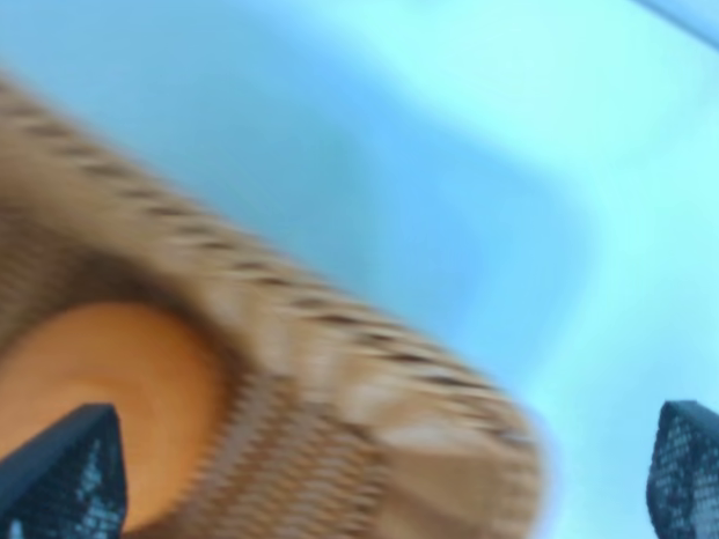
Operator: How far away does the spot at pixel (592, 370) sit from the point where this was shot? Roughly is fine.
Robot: Around 31 cm.
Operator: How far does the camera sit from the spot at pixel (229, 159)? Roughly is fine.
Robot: Around 31 cm.
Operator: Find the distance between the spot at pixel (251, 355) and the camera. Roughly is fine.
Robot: Around 30 cm.
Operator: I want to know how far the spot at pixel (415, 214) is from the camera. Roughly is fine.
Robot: Around 31 cm.
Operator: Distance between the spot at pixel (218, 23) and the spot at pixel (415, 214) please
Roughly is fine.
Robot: Around 12 cm.
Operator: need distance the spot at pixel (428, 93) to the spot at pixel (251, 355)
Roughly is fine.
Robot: Around 14 cm.
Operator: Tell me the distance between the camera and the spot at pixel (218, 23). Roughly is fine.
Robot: Around 31 cm.
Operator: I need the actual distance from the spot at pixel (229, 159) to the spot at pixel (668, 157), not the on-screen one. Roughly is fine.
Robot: Around 20 cm.
